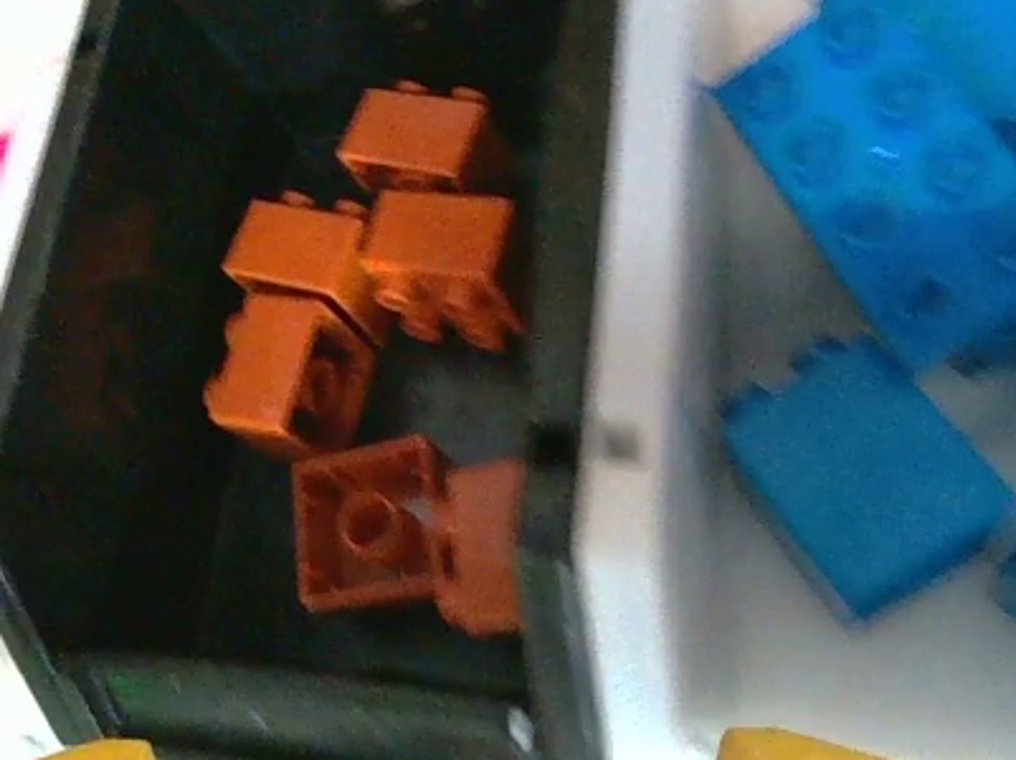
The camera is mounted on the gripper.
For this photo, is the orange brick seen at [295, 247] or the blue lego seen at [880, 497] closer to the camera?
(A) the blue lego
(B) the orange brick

(A) the blue lego

